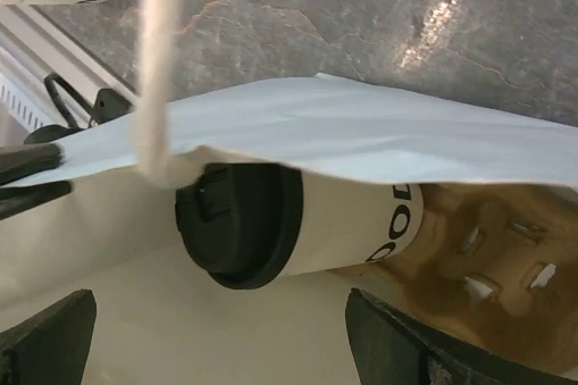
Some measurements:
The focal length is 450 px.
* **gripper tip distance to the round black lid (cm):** 5
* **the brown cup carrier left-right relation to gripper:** right
